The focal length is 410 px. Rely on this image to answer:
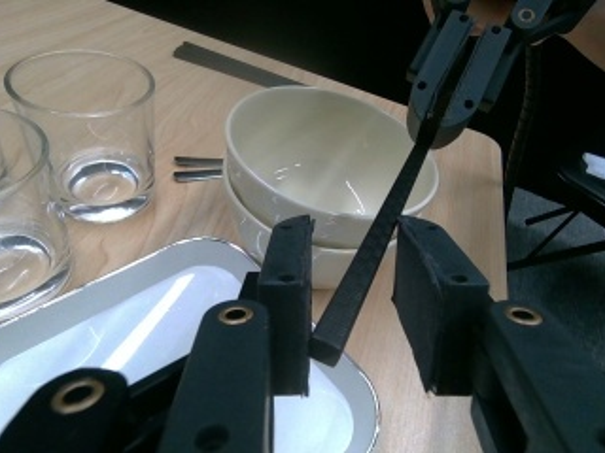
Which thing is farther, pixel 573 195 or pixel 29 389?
pixel 573 195

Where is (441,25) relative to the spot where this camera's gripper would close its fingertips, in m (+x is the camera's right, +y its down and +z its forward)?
(0.036, -0.079, 0.030)

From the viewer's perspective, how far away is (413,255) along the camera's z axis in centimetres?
8.6

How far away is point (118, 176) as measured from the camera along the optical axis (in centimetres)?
24.8

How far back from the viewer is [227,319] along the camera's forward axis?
6.7 cm

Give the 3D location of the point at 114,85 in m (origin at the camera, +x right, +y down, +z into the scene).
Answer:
(-0.119, -0.090, 0.264)

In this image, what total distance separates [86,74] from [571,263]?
1.441 metres

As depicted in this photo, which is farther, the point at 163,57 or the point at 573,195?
the point at 573,195

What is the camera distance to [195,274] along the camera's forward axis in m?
0.246

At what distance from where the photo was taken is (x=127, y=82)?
26.0cm

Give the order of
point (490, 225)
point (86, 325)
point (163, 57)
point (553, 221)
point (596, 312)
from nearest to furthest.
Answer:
1. point (86, 325)
2. point (490, 225)
3. point (163, 57)
4. point (596, 312)
5. point (553, 221)

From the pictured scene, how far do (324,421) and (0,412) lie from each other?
0.142 m

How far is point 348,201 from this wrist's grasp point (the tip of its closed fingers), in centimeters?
17.2

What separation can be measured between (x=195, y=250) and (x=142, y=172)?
0.064 meters

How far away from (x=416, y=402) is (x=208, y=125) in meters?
0.277

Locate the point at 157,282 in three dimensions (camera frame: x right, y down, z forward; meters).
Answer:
(-0.082, 0.032, 0.236)

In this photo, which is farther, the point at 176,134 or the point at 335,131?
the point at 176,134

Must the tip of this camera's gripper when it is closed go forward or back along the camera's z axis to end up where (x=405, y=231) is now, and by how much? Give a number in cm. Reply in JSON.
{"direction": "back", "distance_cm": 2.1}

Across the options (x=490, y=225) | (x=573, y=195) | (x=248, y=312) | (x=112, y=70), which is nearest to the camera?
(x=248, y=312)

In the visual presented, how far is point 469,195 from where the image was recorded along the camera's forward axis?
0.369m

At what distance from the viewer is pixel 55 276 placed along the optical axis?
218 millimetres

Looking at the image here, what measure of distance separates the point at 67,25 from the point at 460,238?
1.495ft

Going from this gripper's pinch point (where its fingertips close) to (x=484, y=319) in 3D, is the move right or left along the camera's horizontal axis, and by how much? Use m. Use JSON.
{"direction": "right", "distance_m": 0.018}

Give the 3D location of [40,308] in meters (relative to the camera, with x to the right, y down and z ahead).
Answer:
(-0.123, 0.039, 0.195)

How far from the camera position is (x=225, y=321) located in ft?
0.216

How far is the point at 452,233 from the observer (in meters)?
0.327

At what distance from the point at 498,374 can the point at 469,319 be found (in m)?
0.011
